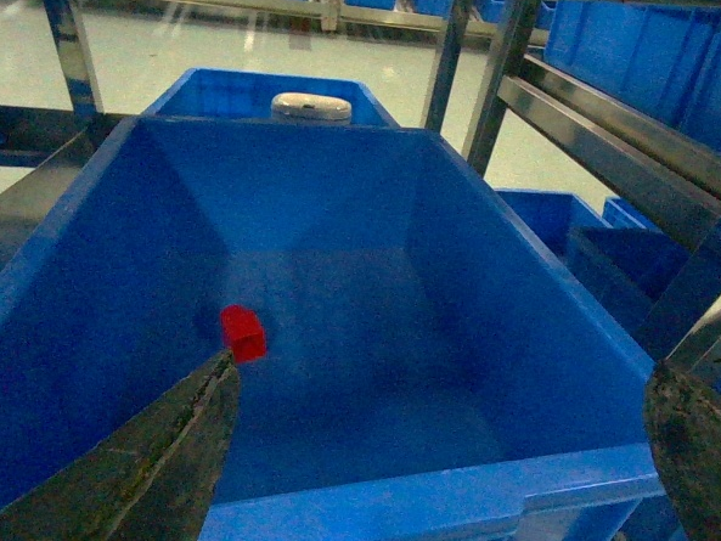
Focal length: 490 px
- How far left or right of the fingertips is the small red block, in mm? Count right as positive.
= -157
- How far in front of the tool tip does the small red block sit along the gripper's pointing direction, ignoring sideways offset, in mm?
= 282
